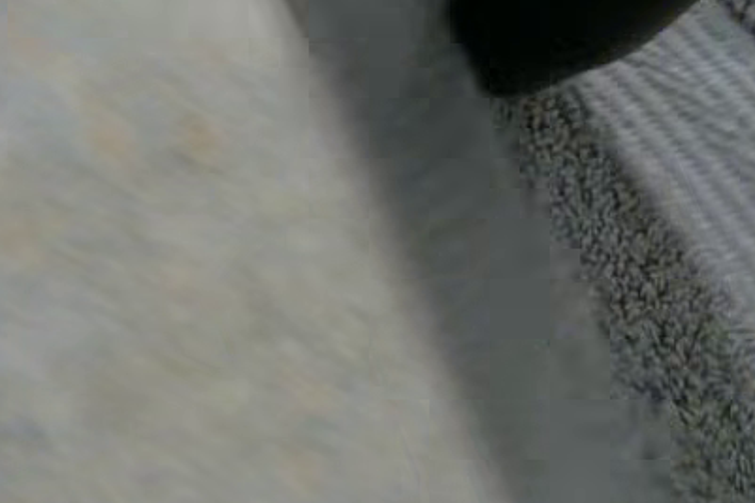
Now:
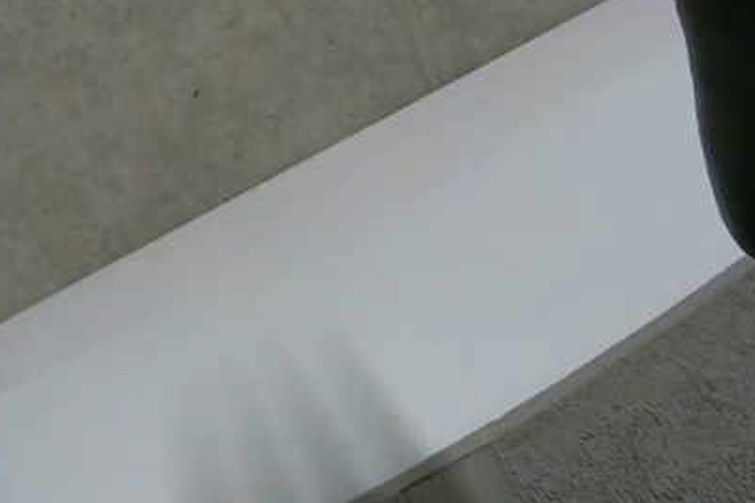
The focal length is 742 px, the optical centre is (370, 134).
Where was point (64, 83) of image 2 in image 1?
[305, 453]
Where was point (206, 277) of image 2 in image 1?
out of view
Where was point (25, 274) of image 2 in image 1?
out of view
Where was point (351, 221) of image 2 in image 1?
out of view
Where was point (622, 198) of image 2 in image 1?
out of view
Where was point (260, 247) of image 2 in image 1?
out of view
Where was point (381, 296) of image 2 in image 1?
out of view
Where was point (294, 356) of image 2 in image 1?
out of view
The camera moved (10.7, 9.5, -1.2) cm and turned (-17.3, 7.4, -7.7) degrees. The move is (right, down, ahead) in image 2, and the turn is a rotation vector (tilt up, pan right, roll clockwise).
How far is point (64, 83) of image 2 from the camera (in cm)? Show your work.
Same point in image 1: (305, 453)
Lens distortion: small
Without the rotation = (305, 453) rotated by (17.3, -7.4, 7.7) degrees = (189, 199)
Parallax in x = 189 - 64 = 125 px
Pixels from centre = 189 - 370 = -181 px
Depth = (focal length · move right - pixels from centre · move ahead) / parallax = (742 · 10.7 - (-181) · (-1.2)) / 125 = (7939.4 - 217.2) / 125 = 7722.2 / 125 = 61.8 cm
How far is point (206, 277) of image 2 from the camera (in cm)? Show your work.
Same point in image 1: out of view, so can't triangulate
Depth ≈ 53.6 cm
